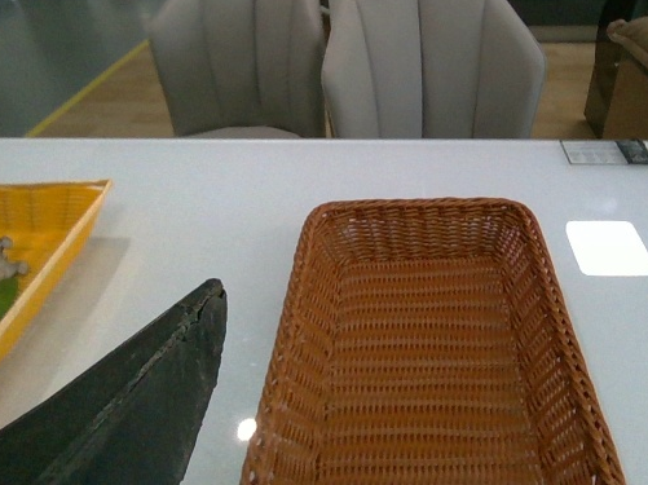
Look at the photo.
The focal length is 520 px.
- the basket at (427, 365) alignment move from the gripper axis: 0.019 m to the right / 0.305 m down
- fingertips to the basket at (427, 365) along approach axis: 0.241 m
